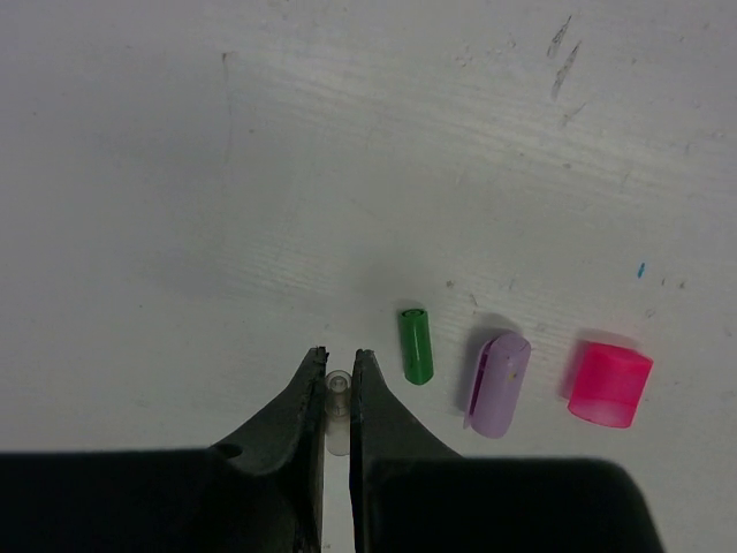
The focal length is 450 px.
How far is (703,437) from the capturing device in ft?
0.66

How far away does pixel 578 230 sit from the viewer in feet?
0.58

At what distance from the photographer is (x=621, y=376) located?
18.0 centimetres

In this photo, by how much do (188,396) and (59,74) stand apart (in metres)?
0.14

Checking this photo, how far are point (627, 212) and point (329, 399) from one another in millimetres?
142

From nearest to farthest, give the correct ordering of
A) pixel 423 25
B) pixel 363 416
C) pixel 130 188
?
pixel 363 416, pixel 423 25, pixel 130 188

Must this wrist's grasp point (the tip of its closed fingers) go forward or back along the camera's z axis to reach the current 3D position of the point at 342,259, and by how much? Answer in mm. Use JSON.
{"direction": "forward", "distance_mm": 38}

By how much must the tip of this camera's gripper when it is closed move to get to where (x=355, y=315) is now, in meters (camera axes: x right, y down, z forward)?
(-0.001, -0.009, 0.045)

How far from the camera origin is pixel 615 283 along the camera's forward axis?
0.600 feet

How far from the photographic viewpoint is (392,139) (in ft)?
0.56

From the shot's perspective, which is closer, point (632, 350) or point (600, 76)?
point (600, 76)

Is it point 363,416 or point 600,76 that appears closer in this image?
point 363,416

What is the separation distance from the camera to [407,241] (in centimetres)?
18.3

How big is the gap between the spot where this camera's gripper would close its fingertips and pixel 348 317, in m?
0.05

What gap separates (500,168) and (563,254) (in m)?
0.04

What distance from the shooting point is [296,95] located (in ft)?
0.56

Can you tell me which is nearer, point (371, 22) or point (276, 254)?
point (371, 22)

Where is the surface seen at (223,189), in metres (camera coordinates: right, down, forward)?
(-0.061, -0.037, 0.181)

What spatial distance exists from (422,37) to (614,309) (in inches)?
5.20

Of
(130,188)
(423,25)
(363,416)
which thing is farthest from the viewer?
(130,188)

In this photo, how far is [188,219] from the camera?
0.19m

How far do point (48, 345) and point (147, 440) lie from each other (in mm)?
64

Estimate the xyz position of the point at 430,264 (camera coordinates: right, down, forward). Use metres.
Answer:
(0.022, -0.006, 0.185)

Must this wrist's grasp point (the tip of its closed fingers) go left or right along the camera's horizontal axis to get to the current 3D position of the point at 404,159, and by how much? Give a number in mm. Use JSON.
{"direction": "right", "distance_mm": 19}

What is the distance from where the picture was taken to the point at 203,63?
168 millimetres

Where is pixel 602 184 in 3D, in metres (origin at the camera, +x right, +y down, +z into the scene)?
(0.088, -0.037, 0.172)

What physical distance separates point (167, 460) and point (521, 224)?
16.7cm
